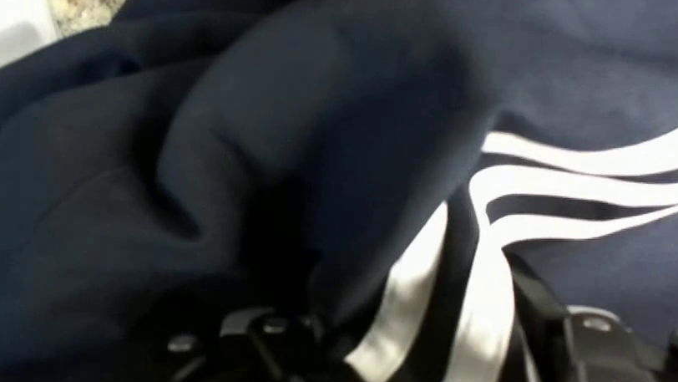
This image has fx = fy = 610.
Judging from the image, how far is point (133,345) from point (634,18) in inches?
6.0 inches
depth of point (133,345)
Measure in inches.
4.4 inches
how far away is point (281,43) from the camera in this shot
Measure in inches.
5.5 inches
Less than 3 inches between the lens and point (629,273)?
no
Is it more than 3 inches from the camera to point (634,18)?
yes
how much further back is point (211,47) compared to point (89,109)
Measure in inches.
1.5 inches
